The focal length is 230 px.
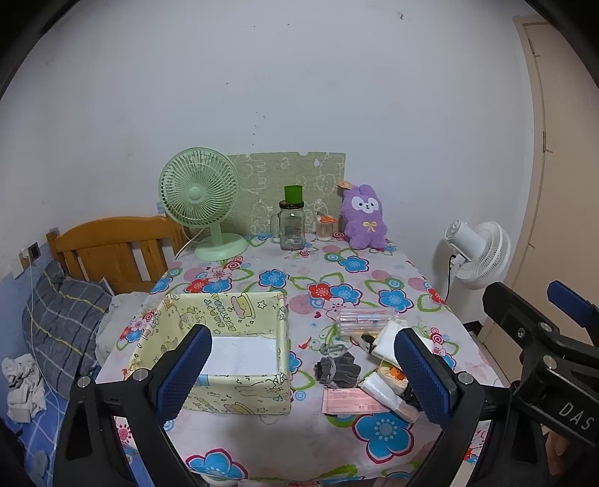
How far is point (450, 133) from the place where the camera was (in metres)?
0.65

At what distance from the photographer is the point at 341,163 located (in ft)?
2.35

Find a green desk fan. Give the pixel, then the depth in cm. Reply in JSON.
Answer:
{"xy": [204, 202], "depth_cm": 52.0}

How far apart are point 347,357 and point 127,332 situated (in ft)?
1.43

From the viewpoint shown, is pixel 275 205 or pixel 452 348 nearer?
pixel 452 348

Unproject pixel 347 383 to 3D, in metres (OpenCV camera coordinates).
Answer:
(0.064, 0.167, 0.283)

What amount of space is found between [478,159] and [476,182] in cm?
10.3

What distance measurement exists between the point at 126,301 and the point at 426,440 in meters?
0.83

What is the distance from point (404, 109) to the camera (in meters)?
0.62

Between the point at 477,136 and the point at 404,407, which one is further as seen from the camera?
the point at 477,136

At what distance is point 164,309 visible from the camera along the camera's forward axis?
1.013 ft

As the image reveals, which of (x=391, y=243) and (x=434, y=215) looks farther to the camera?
(x=434, y=215)

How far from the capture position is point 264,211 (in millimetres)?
776

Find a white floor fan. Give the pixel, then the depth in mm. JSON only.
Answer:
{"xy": [479, 255], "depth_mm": 674}

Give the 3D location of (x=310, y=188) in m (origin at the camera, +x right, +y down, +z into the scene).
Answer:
(0.028, -0.246, 0.750)

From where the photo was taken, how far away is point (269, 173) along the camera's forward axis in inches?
28.21

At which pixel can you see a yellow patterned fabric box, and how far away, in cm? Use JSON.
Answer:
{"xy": [225, 401], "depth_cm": 23.1}

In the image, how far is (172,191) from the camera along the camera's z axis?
495mm

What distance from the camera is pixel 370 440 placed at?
217mm

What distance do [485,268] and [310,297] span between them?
64.5 centimetres

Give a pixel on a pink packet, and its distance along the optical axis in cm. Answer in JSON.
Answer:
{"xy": [350, 405], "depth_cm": 25.9}

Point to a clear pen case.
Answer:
(361, 318)

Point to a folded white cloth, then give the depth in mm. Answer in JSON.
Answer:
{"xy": [388, 337], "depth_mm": 310}
